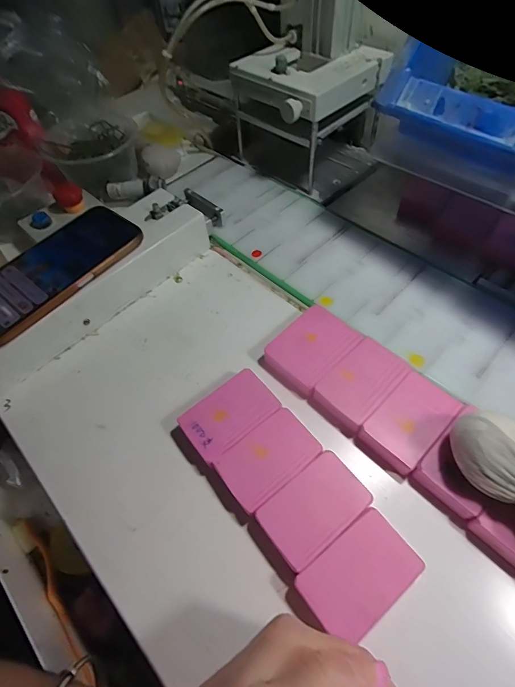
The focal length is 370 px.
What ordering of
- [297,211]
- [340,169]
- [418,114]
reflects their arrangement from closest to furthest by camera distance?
[418,114] → [297,211] → [340,169]

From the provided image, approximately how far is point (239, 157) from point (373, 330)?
1.059 feet

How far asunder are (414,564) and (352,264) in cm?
26.0

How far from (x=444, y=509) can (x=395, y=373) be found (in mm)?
98

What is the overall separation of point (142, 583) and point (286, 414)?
5.77 inches

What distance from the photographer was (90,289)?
0.33 m

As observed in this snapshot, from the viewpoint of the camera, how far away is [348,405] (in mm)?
278

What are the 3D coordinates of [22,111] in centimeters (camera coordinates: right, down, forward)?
(-26.7, -26.3, 41.9)

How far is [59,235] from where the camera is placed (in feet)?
1.17

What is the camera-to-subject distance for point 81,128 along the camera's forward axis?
1.560ft

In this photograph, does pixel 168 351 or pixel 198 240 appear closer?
pixel 168 351

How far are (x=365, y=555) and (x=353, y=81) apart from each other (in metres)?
0.42

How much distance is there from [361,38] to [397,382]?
1.336 ft

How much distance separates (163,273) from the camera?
381mm

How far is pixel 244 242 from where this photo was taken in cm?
40.1

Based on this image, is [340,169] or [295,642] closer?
[295,642]

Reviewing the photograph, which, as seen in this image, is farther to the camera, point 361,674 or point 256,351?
point 256,351

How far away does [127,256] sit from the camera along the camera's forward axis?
1.123 feet

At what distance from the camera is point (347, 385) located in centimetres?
28.6

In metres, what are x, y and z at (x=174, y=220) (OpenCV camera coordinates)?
(-0.083, -0.124, 0.373)

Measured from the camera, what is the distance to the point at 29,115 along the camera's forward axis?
0.43 m

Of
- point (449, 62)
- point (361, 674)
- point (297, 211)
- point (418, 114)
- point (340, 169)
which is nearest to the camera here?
point (361, 674)

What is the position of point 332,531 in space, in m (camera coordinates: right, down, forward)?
(0.047, 0.118, 0.232)
